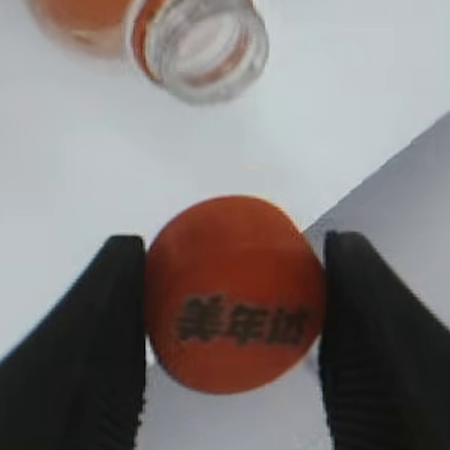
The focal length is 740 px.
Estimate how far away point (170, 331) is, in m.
0.11
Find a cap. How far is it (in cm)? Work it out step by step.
Position in the image: (235, 294)
Edge pixels: (235, 196), (235, 393)
Apparent span = 393 - 196 = 197 px
True span: about 3.1 cm
Depth = focal length * true span / apparent span = 740 * 3.1 / 197 = 11.6 cm
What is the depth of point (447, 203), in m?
0.66
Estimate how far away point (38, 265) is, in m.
0.47
